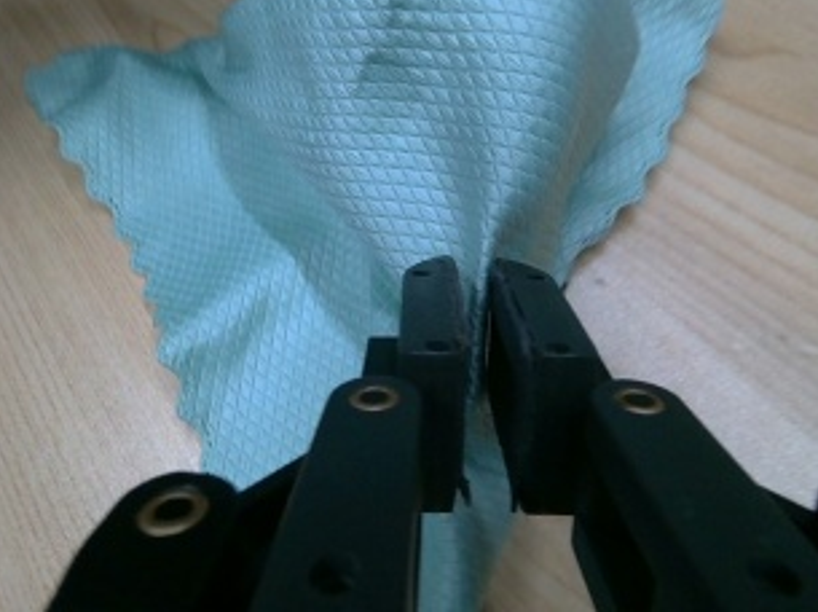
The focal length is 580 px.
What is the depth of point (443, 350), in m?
0.076
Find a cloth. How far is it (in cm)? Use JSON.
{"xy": [417, 114], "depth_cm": 10.8}
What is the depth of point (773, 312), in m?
0.129
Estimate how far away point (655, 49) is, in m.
0.160
